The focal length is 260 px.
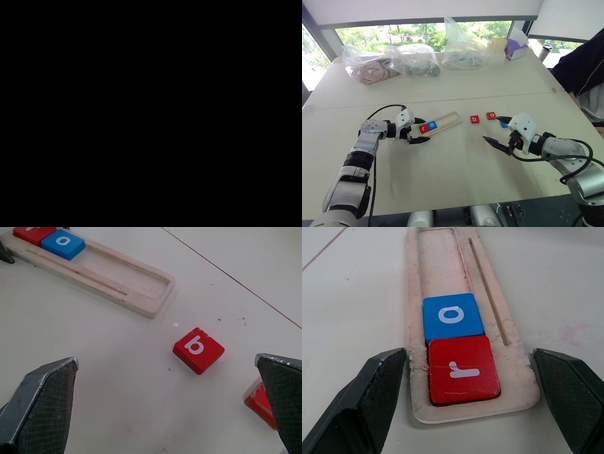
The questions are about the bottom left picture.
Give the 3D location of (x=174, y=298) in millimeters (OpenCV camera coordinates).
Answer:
(22, -38, 246)

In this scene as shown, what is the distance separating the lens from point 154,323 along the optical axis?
8.87 inches

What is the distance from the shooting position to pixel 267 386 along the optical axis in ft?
0.316

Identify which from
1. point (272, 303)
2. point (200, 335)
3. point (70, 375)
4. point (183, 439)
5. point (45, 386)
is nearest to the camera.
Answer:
point (45, 386)

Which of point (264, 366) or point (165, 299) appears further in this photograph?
point (165, 299)

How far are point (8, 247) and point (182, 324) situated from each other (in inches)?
6.89

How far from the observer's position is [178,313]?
0.777ft

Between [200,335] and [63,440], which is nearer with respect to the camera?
[63,440]

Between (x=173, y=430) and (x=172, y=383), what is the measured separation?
3.6 centimetres

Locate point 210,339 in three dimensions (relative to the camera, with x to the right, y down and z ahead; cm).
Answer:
(4.8, -0.1, 21.2)

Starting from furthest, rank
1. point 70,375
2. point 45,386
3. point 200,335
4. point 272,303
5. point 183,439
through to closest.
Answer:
point 272,303 → point 200,335 → point 183,439 → point 70,375 → point 45,386

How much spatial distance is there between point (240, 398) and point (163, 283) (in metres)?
0.127

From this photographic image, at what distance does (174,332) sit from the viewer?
0.734 feet

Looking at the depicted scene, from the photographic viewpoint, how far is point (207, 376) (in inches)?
7.98

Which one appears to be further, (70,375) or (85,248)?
(85,248)

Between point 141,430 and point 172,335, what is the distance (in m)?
0.087

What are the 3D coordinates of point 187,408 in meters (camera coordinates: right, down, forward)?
(0.026, 0.048, 0.183)

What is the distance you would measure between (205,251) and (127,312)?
0.133m

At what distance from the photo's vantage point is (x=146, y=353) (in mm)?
206

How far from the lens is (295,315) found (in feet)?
0.861

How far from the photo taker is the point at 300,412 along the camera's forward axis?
7.5 cm

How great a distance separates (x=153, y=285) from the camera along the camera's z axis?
250 millimetres

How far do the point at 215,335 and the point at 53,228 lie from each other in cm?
19.0
